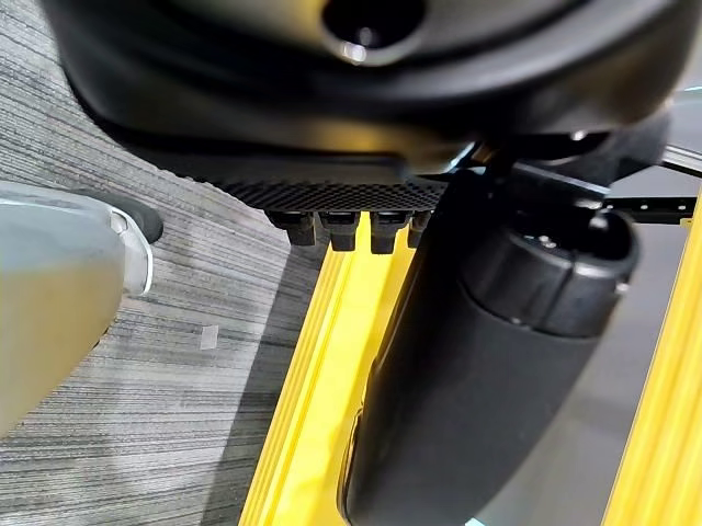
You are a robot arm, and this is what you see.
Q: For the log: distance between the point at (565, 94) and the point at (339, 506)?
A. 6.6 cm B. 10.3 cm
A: B. 10.3 cm
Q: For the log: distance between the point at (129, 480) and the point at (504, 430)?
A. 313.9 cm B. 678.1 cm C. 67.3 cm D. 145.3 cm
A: C. 67.3 cm
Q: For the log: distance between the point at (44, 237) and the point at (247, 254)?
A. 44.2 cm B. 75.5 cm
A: A. 44.2 cm
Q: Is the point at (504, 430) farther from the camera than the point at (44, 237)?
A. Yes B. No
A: B. No
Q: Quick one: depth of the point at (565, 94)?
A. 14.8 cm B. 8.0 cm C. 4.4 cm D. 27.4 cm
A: C. 4.4 cm
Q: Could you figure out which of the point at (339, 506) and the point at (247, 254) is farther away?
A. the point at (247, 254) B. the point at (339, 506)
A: A. the point at (247, 254)
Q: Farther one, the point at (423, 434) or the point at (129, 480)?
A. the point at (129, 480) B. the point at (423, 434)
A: A. the point at (129, 480)
